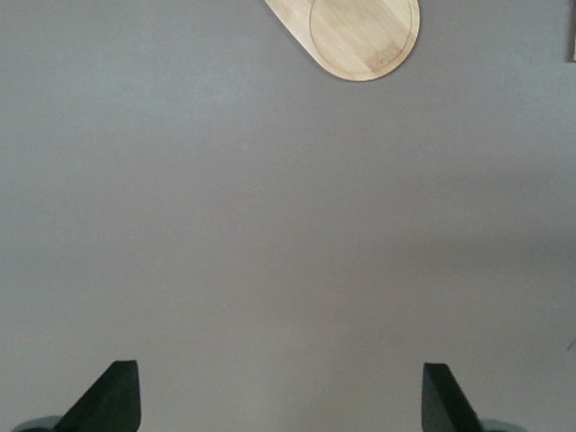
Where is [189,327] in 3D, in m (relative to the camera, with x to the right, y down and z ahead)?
(-0.134, 0.152, 0.666)

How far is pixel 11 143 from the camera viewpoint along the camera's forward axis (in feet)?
2.109

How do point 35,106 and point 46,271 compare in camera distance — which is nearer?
point 35,106

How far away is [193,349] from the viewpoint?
0.672 meters

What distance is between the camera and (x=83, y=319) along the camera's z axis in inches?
26.84

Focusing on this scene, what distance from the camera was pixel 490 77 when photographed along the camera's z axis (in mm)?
561

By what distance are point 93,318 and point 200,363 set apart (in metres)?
0.160

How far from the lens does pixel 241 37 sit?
585 mm

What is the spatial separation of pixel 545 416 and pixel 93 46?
766mm

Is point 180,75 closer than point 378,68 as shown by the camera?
No

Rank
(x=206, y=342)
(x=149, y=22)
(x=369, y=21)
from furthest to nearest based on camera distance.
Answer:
(x=206, y=342), (x=149, y=22), (x=369, y=21)

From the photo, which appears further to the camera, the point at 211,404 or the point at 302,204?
the point at 211,404

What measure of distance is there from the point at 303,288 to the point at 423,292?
0.158m

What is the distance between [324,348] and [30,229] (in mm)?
429

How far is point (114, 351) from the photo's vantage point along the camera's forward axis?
27.01 inches

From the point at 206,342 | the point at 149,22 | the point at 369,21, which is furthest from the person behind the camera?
the point at 206,342

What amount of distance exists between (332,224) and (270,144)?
0.128 meters

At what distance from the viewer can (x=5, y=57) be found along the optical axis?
0.621 meters

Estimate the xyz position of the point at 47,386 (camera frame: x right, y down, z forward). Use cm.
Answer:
(-34.6, 24.6, 70.9)

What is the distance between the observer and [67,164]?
64.0 centimetres

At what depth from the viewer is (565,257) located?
593 millimetres

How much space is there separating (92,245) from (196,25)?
31.9cm

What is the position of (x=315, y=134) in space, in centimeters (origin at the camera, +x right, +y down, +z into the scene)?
(3.5, -10.1, 59.8)
